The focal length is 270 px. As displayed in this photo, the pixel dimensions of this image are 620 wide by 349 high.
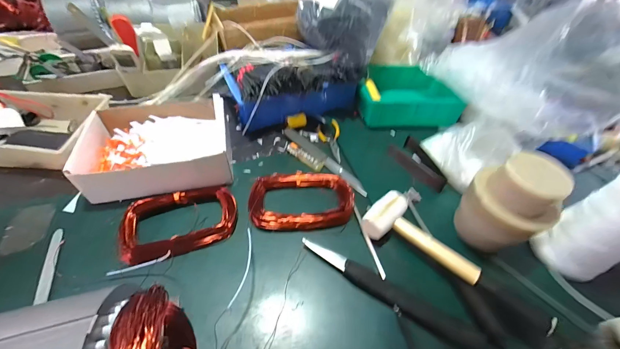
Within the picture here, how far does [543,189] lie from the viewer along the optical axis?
1.091 feet

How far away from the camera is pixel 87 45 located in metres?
0.744

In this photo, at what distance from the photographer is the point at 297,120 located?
61.9cm

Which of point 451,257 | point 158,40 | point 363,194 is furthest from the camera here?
point 158,40

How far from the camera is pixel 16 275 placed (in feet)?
1.250

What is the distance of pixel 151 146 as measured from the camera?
0.506 meters

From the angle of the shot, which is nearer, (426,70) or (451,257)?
(451,257)

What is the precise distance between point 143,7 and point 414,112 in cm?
77.2

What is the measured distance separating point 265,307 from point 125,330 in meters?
0.219

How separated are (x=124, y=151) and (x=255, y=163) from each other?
0.234 meters

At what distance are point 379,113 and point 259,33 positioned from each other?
383mm

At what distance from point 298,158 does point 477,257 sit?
361 millimetres

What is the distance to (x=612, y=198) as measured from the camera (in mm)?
354

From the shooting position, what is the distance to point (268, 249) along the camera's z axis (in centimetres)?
42.4

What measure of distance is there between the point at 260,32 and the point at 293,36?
0.087 meters

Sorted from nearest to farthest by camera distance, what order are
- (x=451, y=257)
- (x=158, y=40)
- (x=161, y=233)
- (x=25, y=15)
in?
(x=451, y=257), (x=161, y=233), (x=158, y=40), (x=25, y=15)

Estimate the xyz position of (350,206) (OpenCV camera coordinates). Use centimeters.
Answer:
(7.1, 5.6, 47.3)

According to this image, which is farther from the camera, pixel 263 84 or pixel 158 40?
pixel 158 40

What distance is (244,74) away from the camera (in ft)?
1.961

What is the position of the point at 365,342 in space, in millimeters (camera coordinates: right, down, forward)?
(73, 220, 356)

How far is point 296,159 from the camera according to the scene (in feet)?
1.865

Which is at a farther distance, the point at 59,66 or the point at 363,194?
the point at 59,66

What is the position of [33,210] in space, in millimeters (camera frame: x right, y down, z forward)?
(-464, 60, 456)
